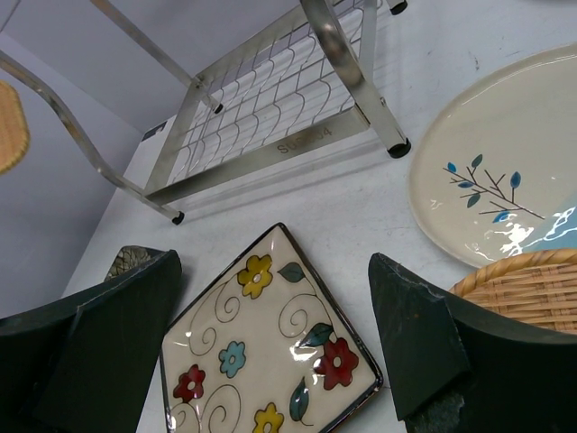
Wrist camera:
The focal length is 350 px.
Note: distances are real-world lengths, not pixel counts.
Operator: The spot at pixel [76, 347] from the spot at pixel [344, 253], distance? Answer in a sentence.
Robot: From the spot at pixel [76, 347] to the spot at pixel [344, 253] it is 282 millimeters.
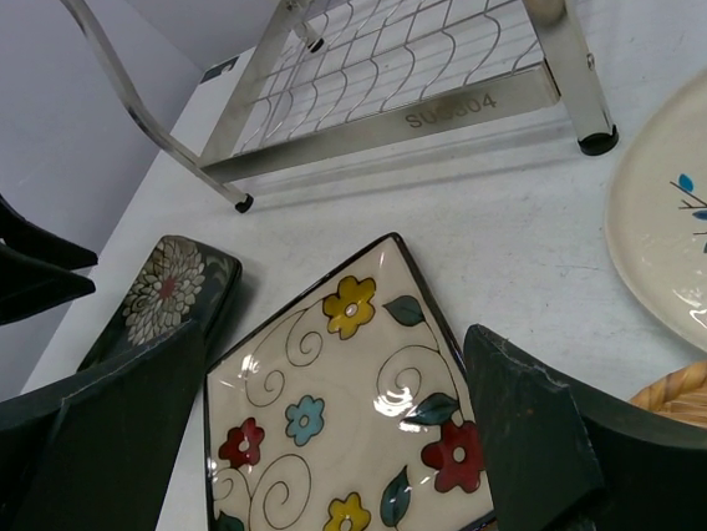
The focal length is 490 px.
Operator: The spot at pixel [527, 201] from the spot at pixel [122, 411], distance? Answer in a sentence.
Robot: From the spot at pixel [527, 201] to the spot at pixel [122, 411] it is 293 millimeters.
